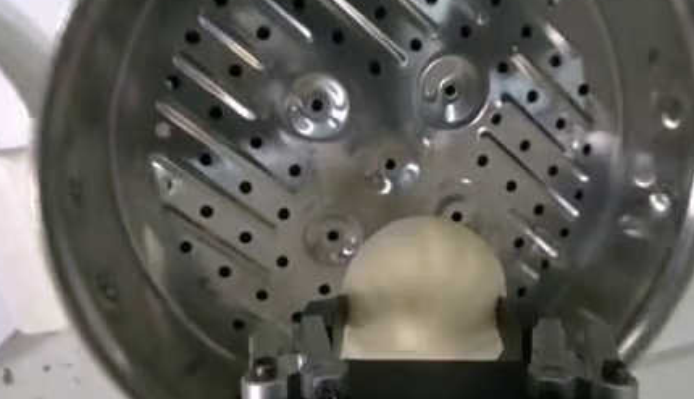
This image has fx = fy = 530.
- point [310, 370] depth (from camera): 0.153 m
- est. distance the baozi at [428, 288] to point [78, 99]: 0.162 m
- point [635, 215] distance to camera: 0.273 m
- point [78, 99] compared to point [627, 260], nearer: point [78, 99]
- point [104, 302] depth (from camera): 0.231 m
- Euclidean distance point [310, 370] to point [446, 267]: 0.105 m
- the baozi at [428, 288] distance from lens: 0.240 m
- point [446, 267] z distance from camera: 0.241 m
